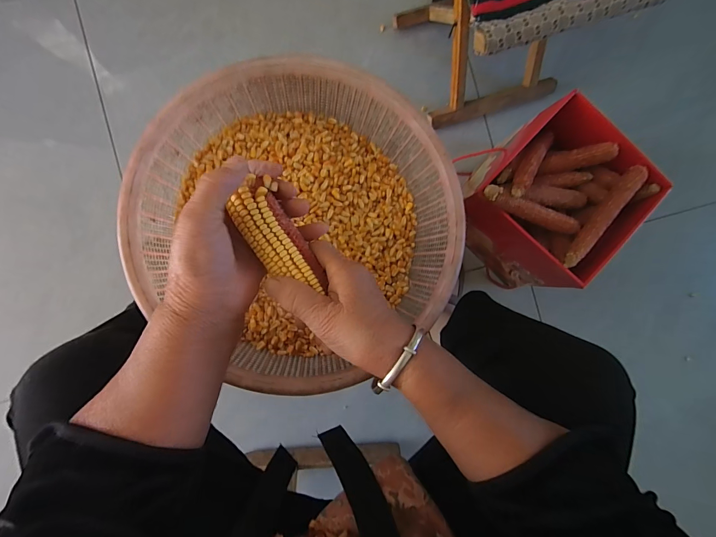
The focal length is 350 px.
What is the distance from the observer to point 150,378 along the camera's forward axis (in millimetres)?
237

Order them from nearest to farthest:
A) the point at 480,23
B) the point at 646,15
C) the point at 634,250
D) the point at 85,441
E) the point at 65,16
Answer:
1. the point at 85,441
2. the point at 480,23
3. the point at 65,16
4. the point at 646,15
5. the point at 634,250

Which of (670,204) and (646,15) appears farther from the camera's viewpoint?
(670,204)

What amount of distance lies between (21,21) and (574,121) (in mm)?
1062

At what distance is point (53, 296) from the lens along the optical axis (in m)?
0.727

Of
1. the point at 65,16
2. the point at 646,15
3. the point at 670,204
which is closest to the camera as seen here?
the point at 65,16

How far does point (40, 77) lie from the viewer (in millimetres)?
698

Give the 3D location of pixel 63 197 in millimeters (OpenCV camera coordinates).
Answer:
(-611, -147, 718)

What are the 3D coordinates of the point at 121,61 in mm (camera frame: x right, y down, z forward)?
(-491, -430, 719)

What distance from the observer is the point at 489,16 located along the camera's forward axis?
0.506 meters

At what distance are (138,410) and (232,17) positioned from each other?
82.4 cm

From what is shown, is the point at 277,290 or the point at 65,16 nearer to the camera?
the point at 277,290

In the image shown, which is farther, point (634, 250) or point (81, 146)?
point (634, 250)

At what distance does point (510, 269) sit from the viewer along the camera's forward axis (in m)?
0.703

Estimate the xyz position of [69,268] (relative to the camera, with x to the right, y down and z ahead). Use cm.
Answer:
(-61.6, 0.1, 73.8)

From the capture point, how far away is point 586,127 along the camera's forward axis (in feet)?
1.832

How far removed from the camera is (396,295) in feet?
1.486

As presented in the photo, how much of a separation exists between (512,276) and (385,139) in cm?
42.8

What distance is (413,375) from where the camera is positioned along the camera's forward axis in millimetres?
246

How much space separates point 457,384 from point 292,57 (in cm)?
37.1

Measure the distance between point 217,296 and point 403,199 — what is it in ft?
0.962

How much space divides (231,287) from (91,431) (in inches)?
5.08

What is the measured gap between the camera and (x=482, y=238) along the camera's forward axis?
680mm
